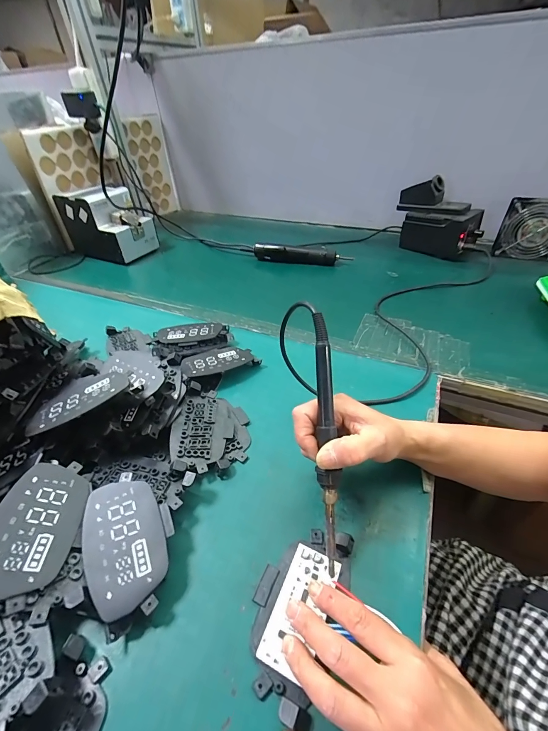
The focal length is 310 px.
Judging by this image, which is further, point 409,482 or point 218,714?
point 409,482

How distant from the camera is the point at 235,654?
0.747 feet

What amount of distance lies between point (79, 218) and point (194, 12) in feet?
2.63

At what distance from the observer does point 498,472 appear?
1.000 ft

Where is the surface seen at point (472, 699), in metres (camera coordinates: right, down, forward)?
(0.124, 0.208, 0.194)

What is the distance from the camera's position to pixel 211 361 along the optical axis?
44.7 cm

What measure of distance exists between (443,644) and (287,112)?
4.205ft

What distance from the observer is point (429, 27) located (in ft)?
1.97

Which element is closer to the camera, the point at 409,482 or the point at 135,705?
the point at 135,705

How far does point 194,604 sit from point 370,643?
0.14 metres

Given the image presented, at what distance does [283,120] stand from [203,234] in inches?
19.65

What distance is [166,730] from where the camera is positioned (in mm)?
203

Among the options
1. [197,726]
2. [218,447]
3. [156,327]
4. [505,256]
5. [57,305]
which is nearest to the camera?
[197,726]

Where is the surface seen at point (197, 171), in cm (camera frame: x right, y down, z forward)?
(-27.6, -70.3, 112.8)

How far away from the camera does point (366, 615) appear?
215 mm

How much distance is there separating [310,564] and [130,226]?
0.82m

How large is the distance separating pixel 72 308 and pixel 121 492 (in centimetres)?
48.5

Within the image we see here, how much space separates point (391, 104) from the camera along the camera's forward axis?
2.730ft

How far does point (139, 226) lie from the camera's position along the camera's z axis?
31.01 inches

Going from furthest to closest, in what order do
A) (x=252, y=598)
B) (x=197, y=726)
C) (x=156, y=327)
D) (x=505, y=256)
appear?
(x=505, y=256) > (x=156, y=327) > (x=252, y=598) > (x=197, y=726)

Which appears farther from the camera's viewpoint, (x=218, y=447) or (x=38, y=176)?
(x=38, y=176)

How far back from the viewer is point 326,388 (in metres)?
0.26

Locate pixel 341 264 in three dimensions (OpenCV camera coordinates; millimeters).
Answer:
(158, -237, 731)
